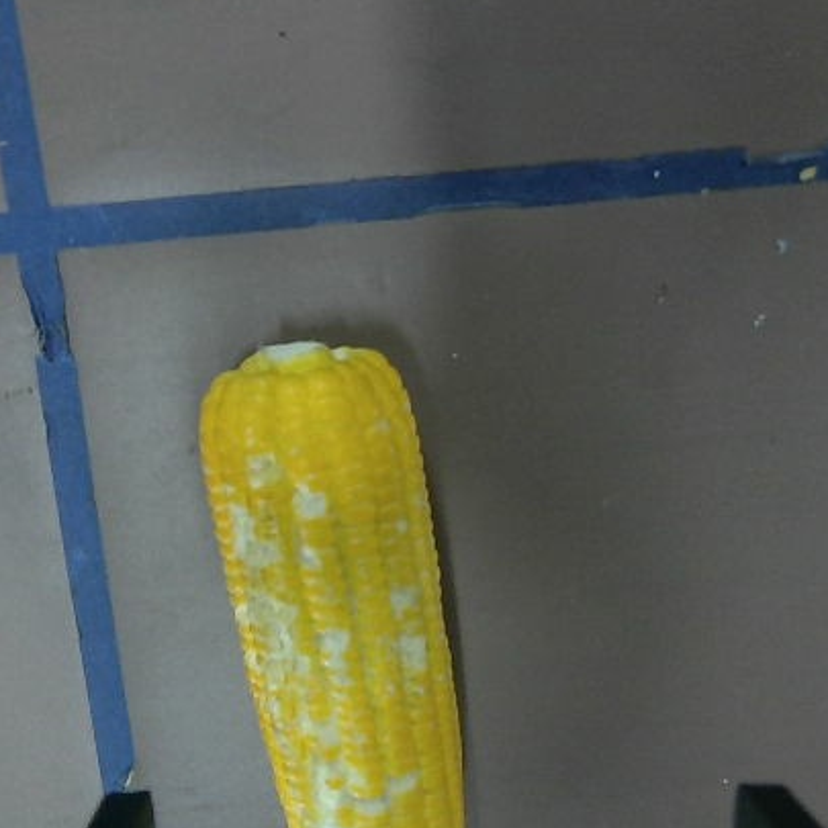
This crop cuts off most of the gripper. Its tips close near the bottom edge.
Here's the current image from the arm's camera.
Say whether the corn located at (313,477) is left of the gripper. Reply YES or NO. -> YES
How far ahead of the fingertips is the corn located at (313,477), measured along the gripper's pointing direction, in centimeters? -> 3.6
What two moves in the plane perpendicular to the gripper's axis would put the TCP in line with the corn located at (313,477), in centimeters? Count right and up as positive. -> -2.3, 5.3
